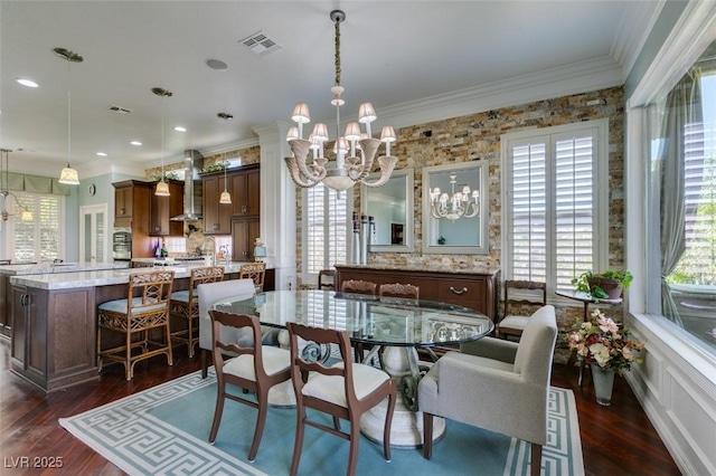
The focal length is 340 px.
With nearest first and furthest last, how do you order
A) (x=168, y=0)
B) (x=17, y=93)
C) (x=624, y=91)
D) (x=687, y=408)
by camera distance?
(x=687, y=408), (x=168, y=0), (x=624, y=91), (x=17, y=93)

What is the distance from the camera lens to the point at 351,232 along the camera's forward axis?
507 centimetres

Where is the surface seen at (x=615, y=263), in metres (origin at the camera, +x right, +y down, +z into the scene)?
(2.57, 0.25, 3.41)

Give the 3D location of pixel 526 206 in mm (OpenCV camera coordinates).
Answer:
(1894, -359, 3852)

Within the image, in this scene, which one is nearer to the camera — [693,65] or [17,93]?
[693,65]

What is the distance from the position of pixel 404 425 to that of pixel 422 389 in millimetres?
379

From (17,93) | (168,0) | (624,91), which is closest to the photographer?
(168,0)

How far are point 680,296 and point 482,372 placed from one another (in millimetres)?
1777

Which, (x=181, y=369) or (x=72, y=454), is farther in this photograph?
(x=181, y=369)

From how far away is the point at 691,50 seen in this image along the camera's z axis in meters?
2.14

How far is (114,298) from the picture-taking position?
3.62 metres

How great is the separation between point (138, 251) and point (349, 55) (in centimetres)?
626

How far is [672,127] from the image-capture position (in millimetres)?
2561

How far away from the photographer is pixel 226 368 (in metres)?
2.27

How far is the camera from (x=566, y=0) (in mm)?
2596

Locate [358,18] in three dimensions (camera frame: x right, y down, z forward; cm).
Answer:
(0, -180, 281)

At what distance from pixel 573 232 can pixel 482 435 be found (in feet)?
7.75

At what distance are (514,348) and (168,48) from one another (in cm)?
396

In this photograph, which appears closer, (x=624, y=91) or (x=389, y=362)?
(x=389, y=362)

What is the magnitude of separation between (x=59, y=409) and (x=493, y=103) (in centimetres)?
510

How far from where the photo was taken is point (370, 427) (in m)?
2.25

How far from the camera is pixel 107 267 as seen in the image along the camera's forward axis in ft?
16.2

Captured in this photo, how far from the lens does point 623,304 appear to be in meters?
3.28
